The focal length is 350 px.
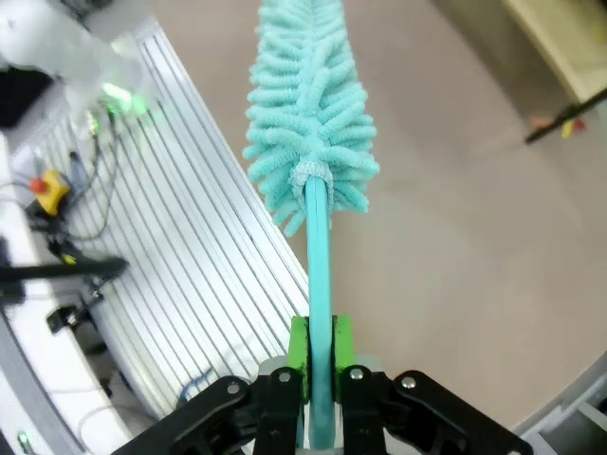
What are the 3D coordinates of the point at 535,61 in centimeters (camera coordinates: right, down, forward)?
(37.8, -27.4, 39.1)

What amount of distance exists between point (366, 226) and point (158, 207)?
0.411m

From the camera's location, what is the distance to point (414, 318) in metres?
0.450

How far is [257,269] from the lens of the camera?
0.618 metres

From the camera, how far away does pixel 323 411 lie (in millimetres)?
112

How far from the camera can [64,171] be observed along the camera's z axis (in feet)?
2.232

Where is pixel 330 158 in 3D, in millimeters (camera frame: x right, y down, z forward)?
(17, -35, 151)

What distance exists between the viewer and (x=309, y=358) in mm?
122

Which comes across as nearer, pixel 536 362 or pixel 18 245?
pixel 536 362

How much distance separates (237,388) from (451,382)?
0.452m

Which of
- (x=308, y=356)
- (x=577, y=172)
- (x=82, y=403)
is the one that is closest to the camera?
(x=308, y=356)

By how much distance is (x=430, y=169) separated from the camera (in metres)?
0.443

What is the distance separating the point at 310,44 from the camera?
6.63 inches

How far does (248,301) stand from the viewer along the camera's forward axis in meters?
0.622

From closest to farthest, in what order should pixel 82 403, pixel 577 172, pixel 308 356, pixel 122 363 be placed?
pixel 308 356 → pixel 577 172 → pixel 82 403 → pixel 122 363

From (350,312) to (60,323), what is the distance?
1.844 feet

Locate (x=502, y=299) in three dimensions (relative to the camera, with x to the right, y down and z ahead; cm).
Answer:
(29.4, 8.7, 41.9)

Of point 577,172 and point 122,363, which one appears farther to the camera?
point 122,363

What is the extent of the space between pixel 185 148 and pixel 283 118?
53.6 centimetres

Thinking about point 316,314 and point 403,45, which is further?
point 403,45

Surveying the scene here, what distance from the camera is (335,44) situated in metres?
0.166

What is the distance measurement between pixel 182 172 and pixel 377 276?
41.2cm

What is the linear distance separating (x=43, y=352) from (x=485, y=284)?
85.2cm
